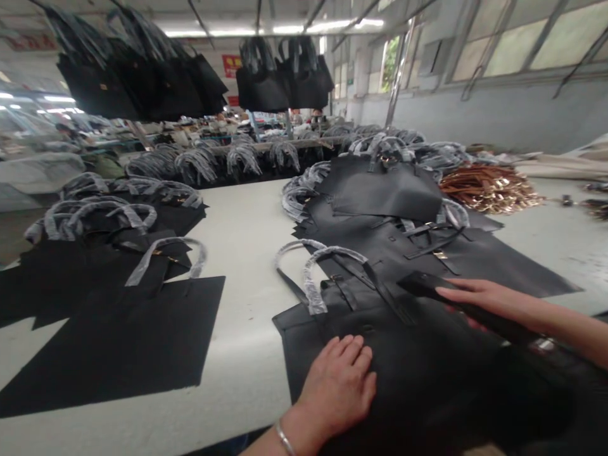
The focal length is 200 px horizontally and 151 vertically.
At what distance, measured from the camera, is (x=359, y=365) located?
297 millimetres

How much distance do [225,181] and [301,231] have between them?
93.3 cm

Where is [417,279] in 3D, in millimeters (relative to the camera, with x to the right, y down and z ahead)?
(209, 126, 362)

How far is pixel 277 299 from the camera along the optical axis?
17.90 inches

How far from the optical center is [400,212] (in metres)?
0.636

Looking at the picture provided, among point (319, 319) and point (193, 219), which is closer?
point (319, 319)

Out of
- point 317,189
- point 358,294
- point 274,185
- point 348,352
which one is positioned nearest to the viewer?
point 348,352

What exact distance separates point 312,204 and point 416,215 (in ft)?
1.182

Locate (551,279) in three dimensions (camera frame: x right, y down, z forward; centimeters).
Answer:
(57.8, 15.9, 45.2)

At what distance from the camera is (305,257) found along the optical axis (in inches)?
22.78

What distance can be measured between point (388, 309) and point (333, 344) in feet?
0.486

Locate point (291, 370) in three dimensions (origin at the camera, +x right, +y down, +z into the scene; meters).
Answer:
(-0.021, 0.321, 0.330)

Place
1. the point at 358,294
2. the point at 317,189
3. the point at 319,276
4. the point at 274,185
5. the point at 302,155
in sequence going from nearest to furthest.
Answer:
the point at 358,294 → the point at 319,276 → the point at 317,189 → the point at 274,185 → the point at 302,155

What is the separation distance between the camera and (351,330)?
372 millimetres

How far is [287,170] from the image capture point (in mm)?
1540

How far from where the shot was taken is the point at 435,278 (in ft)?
1.125

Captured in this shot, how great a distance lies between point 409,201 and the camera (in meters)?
0.634

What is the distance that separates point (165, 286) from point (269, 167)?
1.355m

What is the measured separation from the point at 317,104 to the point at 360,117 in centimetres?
564.0

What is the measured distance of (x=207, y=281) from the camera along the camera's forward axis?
20.83 inches

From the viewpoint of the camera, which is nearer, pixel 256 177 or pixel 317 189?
pixel 317 189

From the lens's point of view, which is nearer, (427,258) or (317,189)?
(427,258)

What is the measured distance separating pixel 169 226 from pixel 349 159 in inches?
30.97
